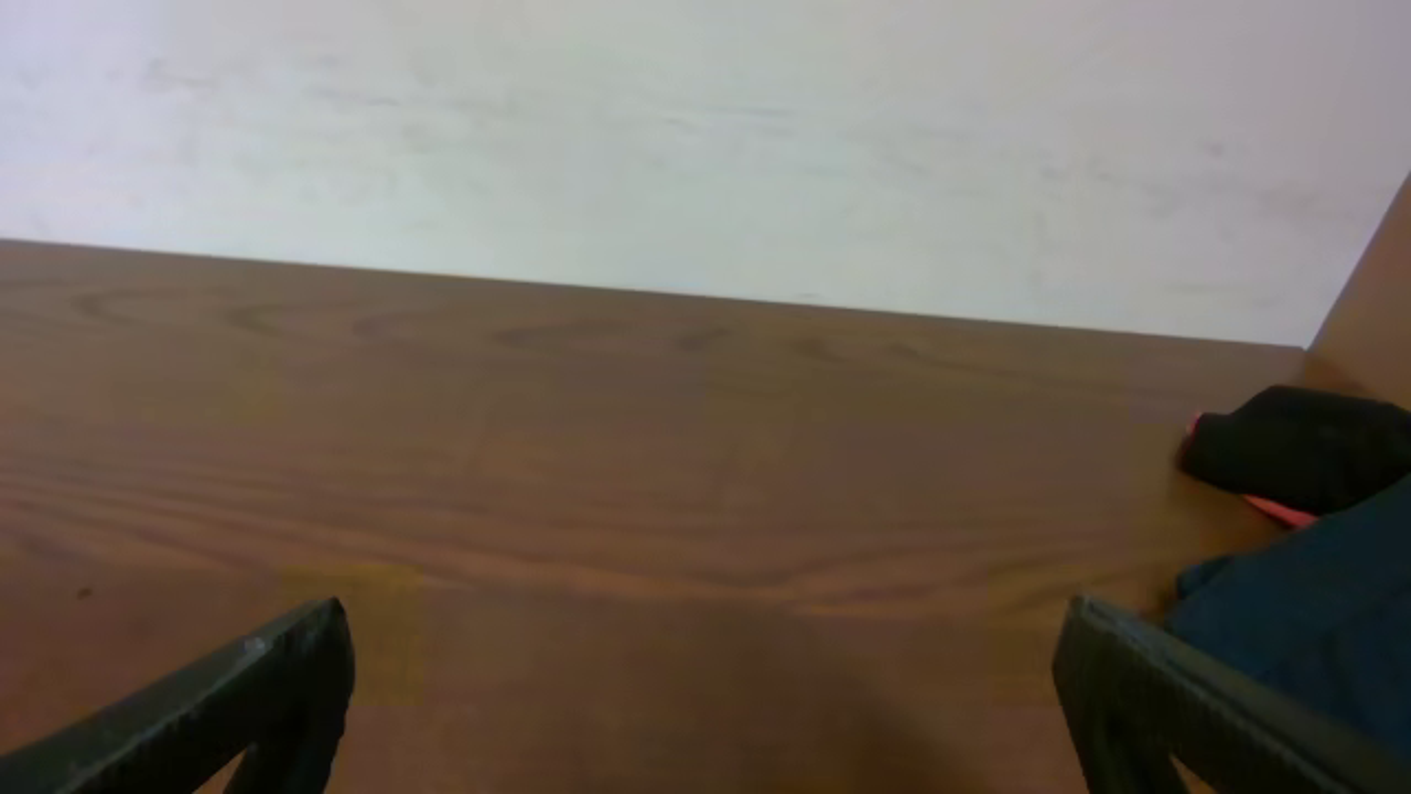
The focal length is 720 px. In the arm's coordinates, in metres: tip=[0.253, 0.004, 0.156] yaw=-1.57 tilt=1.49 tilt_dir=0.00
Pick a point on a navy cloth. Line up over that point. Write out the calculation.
Navy cloth: pixel (1295, 609)
Where the gripper would land: below the picture
Error right in the picture ≈ 0.239 m
Error up in the picture ≈ 0.137 m
Picture right, in the arm's axes = (cos(yaw), sin(yaw)) = (cos(-1.57), sin(-1.57)) = (0.001, -1.000)
Picture up, in the arm's axes = (-sin(yaw), cos(yaw)) = (1.000, 0.001)
Move = error right * picture right + error up * picture up = 0.239 * (0.001, -1.000) + 0.137 * (1.000, 0.001) = (0.137, -0.239) m
Goal = tip + move = (0.253, 0.004) + (0.137, -0.239) = (0.390, -0.235) m
Distance to move = sqrt(0.137^2 + (-0.239)^2) = 0.275 m
Lined up before moving (within 0.02 m)? 0.275 >= 0.02, so no
